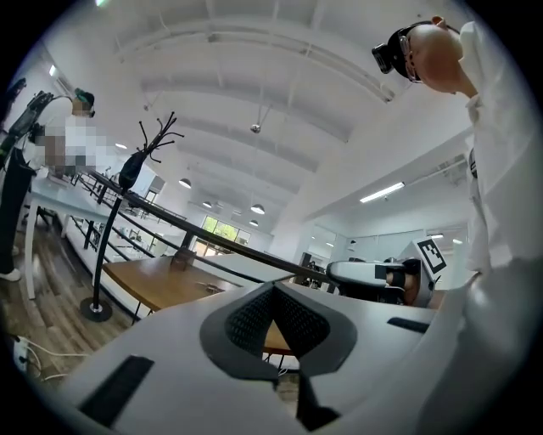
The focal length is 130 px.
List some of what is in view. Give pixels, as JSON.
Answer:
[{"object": "wooden bench", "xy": [153, 285]}]

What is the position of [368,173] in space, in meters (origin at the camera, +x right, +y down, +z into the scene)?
(1.260, -0.591, 1.401)

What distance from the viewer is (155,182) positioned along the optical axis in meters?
5.015

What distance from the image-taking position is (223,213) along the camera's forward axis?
6.799 m

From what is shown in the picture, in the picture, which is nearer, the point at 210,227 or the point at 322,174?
the point at 322,174

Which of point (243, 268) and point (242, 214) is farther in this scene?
point (242, 214)

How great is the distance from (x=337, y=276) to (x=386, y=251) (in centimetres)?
354.1

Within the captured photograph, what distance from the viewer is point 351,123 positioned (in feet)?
6.417

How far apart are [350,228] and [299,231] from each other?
1.725 m

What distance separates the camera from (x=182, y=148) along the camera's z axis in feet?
14.353

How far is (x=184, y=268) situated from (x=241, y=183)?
546.2 cm

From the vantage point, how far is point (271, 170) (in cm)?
439.4

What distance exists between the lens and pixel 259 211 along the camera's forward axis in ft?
15.211

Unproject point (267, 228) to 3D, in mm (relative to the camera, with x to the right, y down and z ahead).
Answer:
(-249, 563, 7103)

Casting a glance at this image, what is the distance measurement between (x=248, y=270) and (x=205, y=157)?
4.787m

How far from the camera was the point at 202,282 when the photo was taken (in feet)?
2.280

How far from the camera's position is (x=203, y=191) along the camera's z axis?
6.564 metres

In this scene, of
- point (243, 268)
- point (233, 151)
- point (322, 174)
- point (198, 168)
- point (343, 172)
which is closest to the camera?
point (343, 172)
